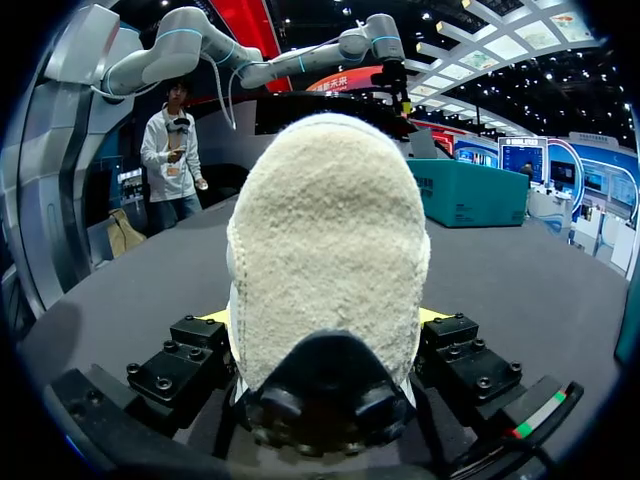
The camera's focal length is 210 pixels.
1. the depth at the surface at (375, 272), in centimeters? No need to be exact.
6 centimeters
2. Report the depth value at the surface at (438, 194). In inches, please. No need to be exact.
16 inches
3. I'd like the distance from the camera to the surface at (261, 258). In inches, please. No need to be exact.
2 inches
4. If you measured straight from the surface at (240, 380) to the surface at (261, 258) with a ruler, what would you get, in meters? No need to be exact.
0.06 meters
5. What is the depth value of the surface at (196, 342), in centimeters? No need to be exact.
6 centimeters
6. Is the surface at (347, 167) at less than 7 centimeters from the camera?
yes
